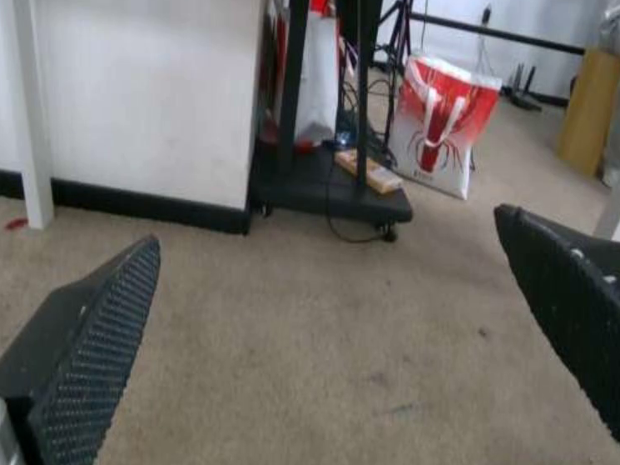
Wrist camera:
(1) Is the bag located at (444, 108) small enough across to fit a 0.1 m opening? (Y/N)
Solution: N.
